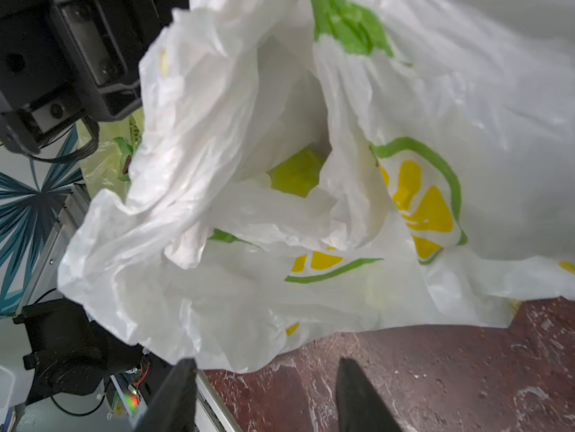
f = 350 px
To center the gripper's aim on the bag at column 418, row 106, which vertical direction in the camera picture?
up

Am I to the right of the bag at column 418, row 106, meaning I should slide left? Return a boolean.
false

